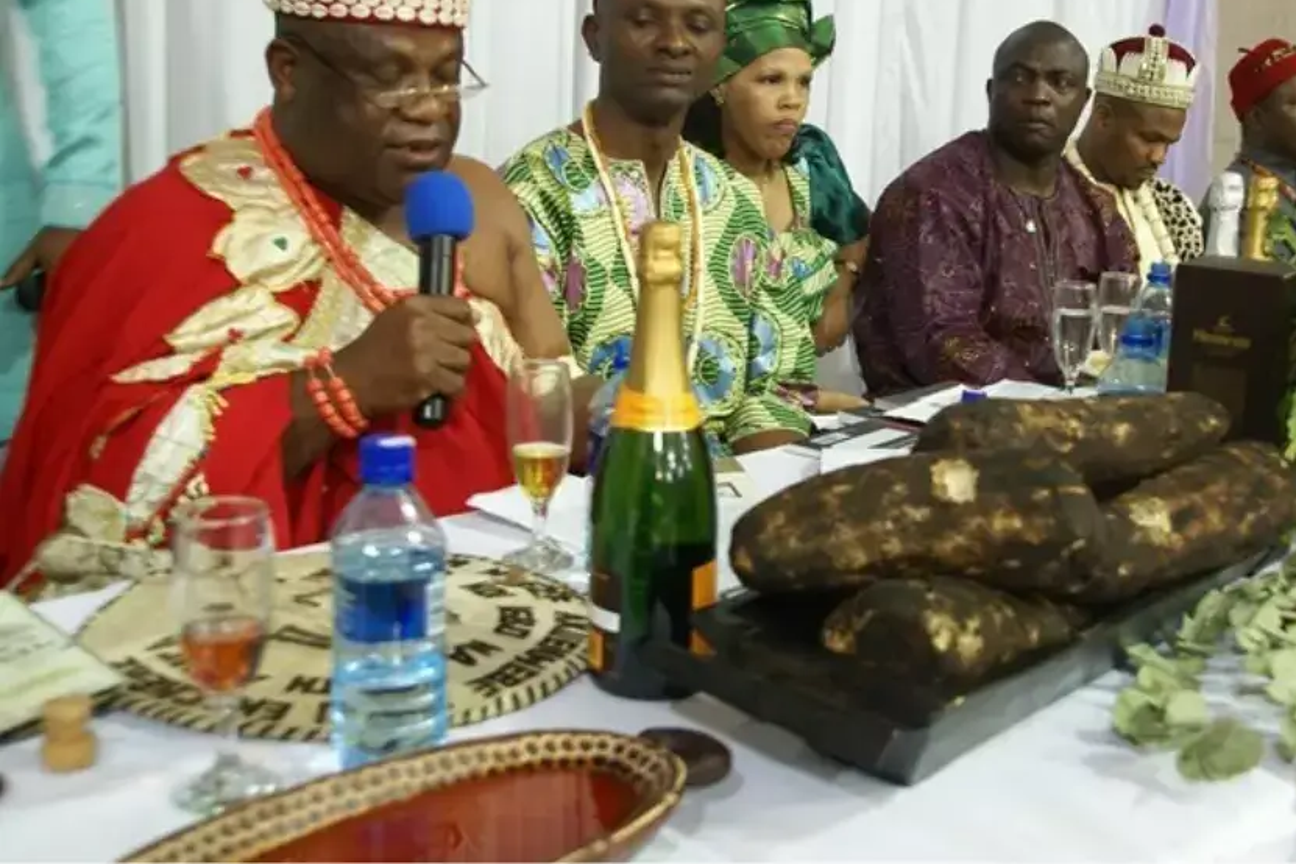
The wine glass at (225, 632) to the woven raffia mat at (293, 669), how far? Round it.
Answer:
About 0.2 m.
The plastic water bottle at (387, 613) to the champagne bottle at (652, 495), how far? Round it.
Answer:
About 0.2 m.
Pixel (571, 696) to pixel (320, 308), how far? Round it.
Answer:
About 0.8 m.
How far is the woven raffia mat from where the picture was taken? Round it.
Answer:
About 1.3 m.
